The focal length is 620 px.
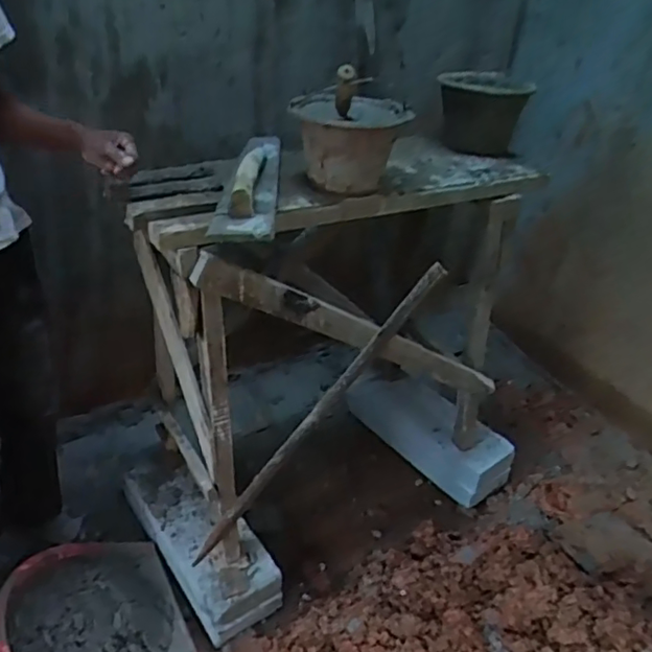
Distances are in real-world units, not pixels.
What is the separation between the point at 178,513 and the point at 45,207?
85.6cm

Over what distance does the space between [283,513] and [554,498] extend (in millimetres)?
805

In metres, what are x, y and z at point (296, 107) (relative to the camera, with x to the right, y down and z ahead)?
(-0.059, -0.431, 1.231)

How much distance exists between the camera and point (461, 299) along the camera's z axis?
6.135ft

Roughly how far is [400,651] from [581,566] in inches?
24.63

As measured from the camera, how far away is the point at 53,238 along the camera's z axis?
162.7 cm

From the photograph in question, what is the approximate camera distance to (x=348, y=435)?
203.0cm

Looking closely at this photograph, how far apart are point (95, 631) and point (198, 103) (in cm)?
131.2

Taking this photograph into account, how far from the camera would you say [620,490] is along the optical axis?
6.251ft

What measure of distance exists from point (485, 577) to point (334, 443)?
2.228ft

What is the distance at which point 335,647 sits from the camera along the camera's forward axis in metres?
1.342

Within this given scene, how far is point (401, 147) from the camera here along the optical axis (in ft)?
5.407

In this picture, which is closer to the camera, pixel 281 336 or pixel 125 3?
pixel 125 3

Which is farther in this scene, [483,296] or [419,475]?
[419,475]

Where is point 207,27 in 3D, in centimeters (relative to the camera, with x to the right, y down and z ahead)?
(-30.6, -76.9, 161.0)

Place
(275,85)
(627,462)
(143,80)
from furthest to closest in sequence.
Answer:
1. (627,462)
2. (275,85)
3. (143,80)

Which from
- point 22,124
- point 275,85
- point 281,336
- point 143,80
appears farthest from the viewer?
point 281,336

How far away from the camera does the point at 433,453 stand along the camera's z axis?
196.7cm

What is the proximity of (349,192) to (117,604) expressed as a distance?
3.465 ft

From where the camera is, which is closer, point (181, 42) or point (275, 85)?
point (181, 42)

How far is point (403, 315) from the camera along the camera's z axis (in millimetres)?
1412

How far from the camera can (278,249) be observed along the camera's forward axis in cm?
176.7

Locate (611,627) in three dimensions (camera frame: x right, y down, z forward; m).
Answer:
(0.527, 0.556, 1.153)
